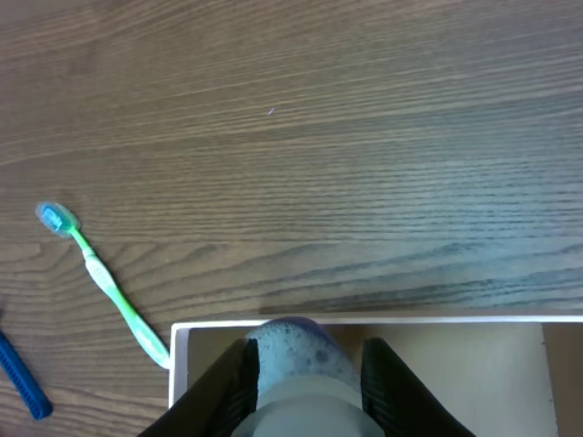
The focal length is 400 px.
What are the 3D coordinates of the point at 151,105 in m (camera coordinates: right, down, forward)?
(-0.128, -0.104, 0.361)

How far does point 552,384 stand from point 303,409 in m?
0.211

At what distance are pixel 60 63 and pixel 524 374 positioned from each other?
1.616ft

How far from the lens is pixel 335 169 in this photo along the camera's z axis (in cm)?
29.0

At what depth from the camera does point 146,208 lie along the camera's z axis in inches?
13.44

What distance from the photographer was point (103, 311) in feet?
1.099

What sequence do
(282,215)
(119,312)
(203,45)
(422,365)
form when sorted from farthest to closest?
1. (203,45)
2. (119,312)
3. (282,215)
4. (422,365)

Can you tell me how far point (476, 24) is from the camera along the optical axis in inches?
10.83

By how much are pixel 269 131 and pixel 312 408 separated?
0.259m

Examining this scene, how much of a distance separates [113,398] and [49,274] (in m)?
0.130

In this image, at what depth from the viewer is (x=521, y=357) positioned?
0.750ft

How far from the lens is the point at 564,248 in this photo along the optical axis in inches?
9.13

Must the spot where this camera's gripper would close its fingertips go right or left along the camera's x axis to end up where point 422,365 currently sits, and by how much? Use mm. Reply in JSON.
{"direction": "right", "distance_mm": 80}

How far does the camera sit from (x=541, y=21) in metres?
0.261

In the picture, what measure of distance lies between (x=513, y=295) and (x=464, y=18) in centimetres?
19.7

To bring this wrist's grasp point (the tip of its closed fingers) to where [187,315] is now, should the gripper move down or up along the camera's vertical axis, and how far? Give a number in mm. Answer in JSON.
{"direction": "down", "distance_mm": 41}

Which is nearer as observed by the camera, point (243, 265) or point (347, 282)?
point (347, 282)

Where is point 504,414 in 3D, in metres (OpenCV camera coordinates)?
(0.125, 0.115, 0.226)

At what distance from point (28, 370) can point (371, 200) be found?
1.077ft

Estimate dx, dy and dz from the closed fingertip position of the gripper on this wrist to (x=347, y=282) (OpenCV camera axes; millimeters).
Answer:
(37, 10, 177)

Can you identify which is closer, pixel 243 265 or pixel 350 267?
pixel 350 267

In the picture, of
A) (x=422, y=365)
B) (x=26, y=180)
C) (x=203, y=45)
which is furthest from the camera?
(x=26, y=180)

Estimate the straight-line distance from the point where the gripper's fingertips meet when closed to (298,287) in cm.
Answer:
18.9

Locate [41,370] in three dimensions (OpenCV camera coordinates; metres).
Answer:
(-0.216, 0.132, 0.345)

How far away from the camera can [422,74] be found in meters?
0.282

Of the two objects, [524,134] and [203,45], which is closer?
[524,134]

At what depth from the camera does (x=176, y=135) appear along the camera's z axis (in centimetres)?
34.5
